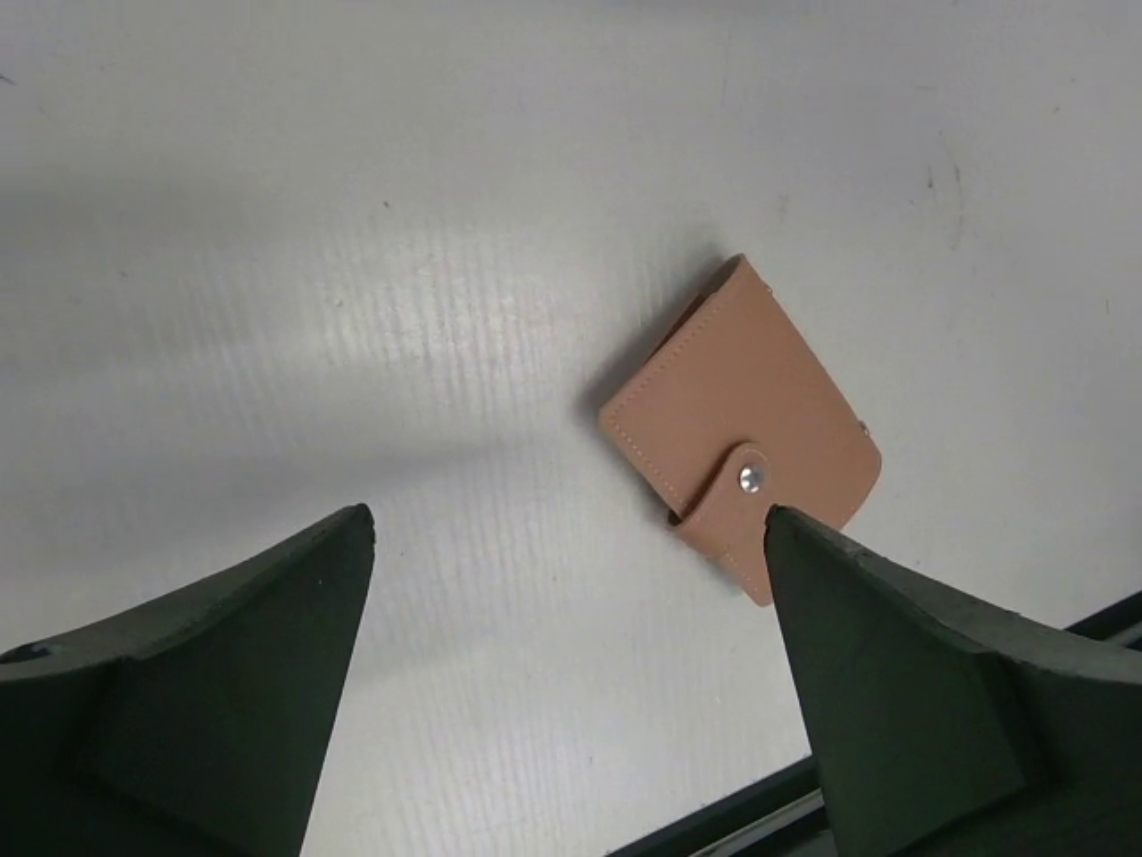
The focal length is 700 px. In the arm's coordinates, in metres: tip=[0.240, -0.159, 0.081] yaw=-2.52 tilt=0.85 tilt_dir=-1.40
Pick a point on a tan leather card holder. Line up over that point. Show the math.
Tan leather card holder: pixel (736, 424)
Where the gripper would land: (467, 466)
Error right in the picture: about 0.086 m
Error up in the picture: about 0.011 m
Picture right, in the arm's axes = (cos(yaw), sin(yaw)) = (cos(-2.52), sin(-2.52)) = (-0.813, -0.582)
Picture up, in the arm's axes = (-sin(yaw), cos(yaw)) = (0.582, -0.813)
Move = error right * picture right + error up * picture up = 0.086 * (-0.813, -0.582) + 0.011 * (0.582, -0.813) = (-0.064, -0.059) m
Goal = tip + move = (0.240, -0.159) + (-0.064, -0.059) = (0.176, -0.218) m
Distance to move = sqrt((-0.064)^2 + (-0.059)^2) = 0.087 m
Already lined up (within 0.02 m)? 0.087 >= 0.02, so no
